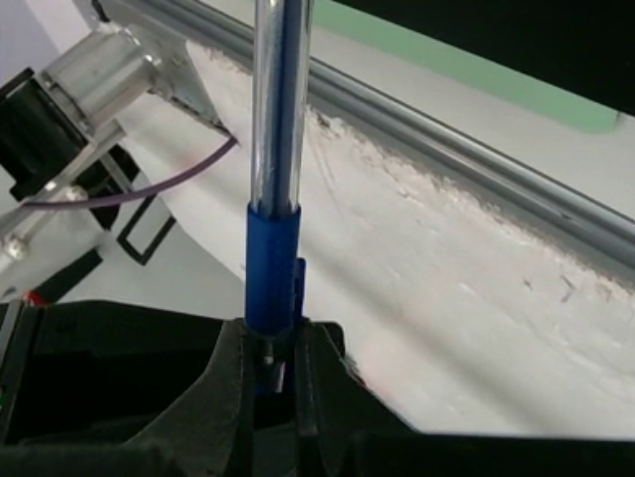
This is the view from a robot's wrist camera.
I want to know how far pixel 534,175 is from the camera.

~0.277 m

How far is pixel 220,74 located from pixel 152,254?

~2.120 m

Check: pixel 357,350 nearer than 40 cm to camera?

no

